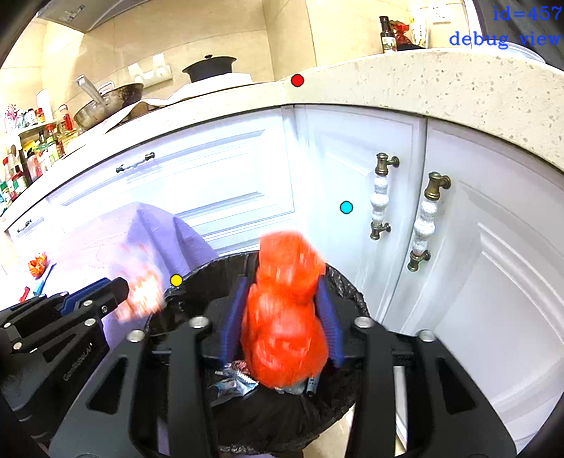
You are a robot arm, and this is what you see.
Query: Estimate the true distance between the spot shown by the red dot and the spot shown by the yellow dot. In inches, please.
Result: 18.7 inches.
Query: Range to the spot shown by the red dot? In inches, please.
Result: 14.2 inches.
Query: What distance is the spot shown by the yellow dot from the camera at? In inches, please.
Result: 16.0 inches.
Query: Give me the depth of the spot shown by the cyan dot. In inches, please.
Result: 15.6 inches.
